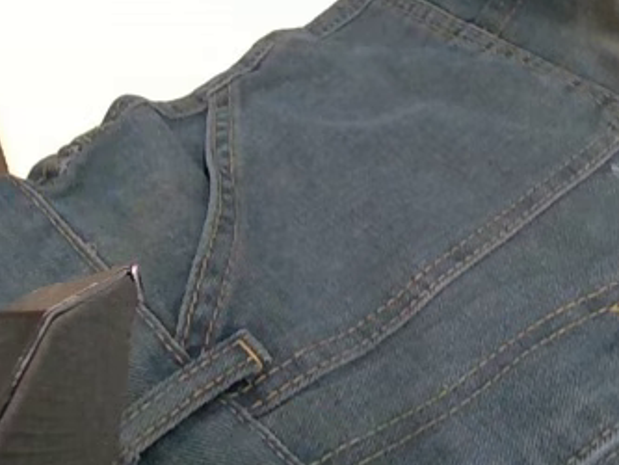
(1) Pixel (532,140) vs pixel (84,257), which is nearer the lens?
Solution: For pixel (532,140) versus pixel (84,257), closer to the camera is pixel (84,257).
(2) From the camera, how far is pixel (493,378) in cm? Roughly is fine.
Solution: Measured from the camera, pixel (493,378) is 20 centimetres away.
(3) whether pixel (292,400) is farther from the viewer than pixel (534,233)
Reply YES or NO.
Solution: NO
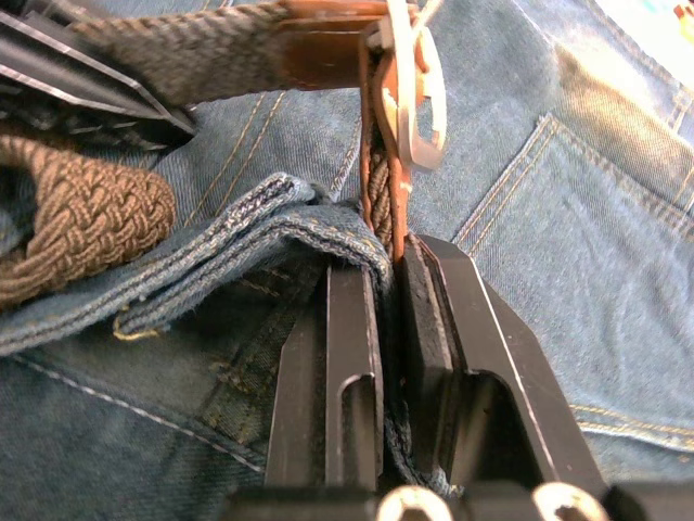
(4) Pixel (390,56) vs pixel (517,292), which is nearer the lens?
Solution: For pixel (390,56) versus pixel (517,292), closer to the camera is pixel (390,56).
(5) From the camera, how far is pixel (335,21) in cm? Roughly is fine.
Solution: Measured from the camera, pixel (335,21) is 8 centimetres away.
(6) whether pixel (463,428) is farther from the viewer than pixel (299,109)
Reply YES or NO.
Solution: NO
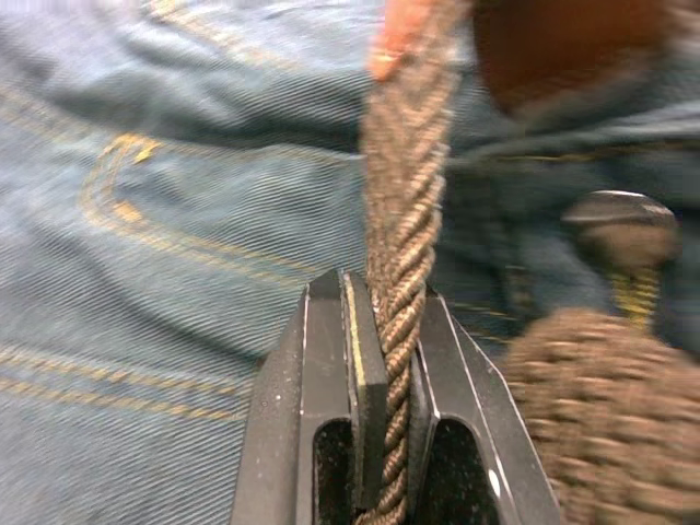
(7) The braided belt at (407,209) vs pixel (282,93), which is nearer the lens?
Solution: For the braided belt at (407,209) versus pixel (282,93), closer to the camera is the braided belt at (407,209).
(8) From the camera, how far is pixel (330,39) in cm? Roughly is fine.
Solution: Measured from the camera, pixel (330,39) is 18 centimetres away.
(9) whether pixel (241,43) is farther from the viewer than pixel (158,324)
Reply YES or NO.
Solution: YES
